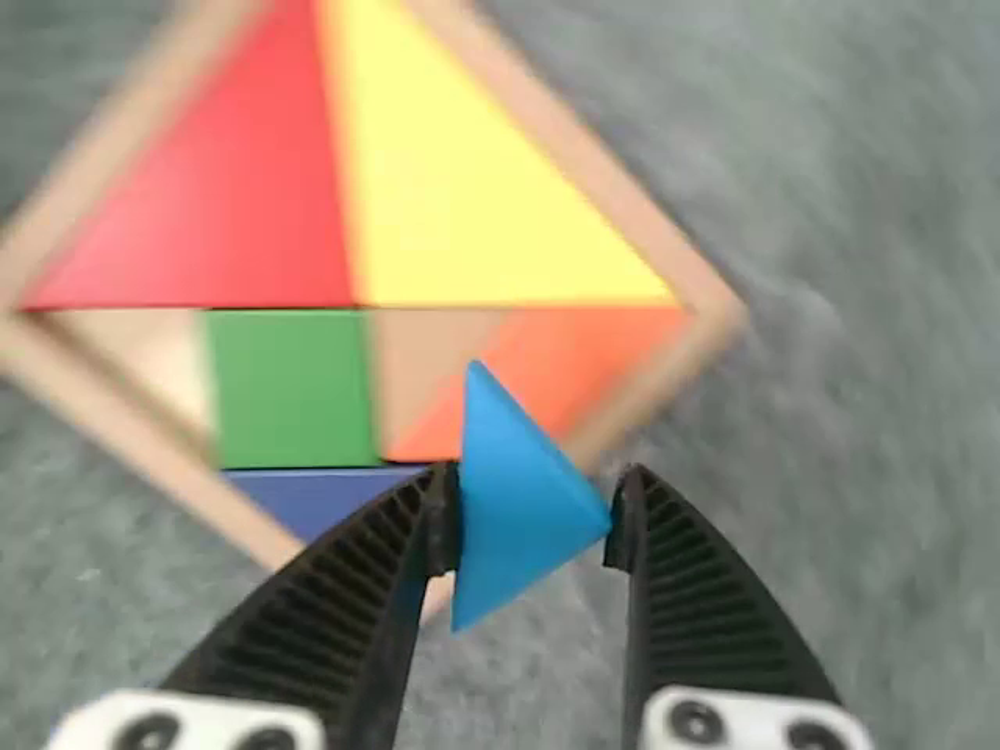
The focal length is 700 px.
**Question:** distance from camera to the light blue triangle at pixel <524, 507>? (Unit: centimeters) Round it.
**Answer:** 12

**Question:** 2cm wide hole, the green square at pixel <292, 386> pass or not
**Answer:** no

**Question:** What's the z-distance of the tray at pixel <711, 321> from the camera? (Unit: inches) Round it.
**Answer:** 7

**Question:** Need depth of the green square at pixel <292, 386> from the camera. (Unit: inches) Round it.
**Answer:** 6

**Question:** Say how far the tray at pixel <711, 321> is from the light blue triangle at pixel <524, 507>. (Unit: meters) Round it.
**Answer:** 0.07

